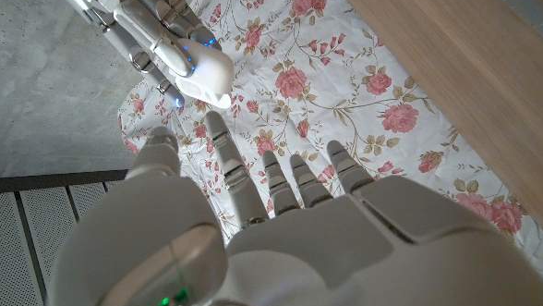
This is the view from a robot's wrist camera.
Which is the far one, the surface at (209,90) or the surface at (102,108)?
the surface at (102,108)
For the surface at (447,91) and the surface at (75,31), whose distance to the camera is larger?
the surface at (75,31)
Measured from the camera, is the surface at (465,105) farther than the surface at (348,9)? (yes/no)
no
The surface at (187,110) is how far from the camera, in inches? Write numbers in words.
twenty-nine inches
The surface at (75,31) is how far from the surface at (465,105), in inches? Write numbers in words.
forty-three inches
